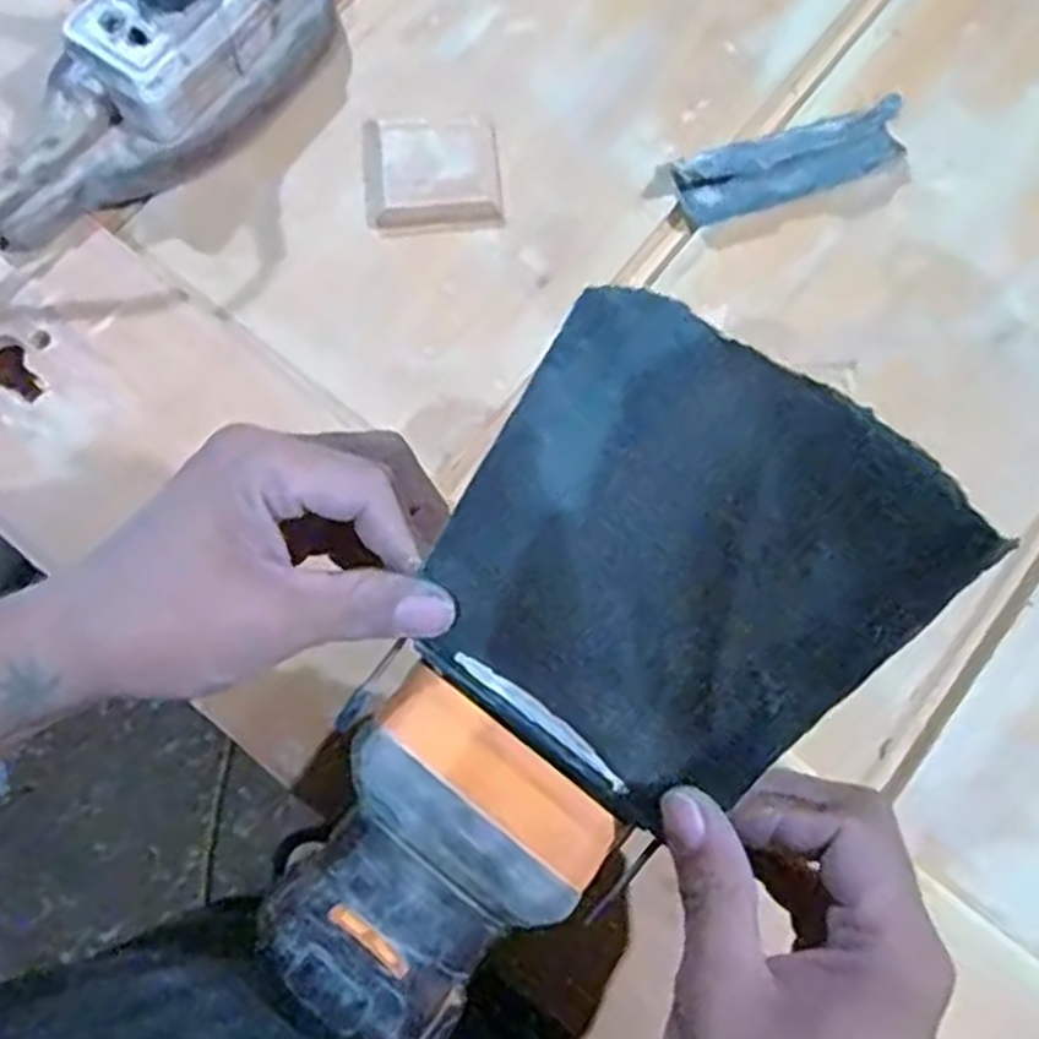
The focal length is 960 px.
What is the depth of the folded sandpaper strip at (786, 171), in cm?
46.1
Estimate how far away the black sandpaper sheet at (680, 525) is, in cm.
25.4
